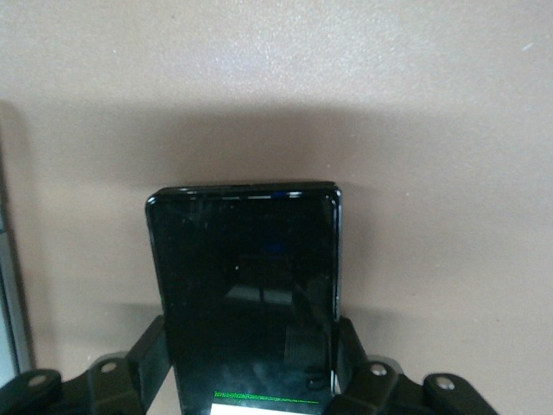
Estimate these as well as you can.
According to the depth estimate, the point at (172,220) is 12.0 centimeters from the camera.
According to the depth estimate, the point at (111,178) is 13.1 centimeters from the camera.
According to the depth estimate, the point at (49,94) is 12.3 centimeters from the camera.
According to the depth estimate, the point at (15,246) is 14.3 centimeters from the camera.
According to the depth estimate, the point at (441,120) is 11.9 centimeters from the camera.
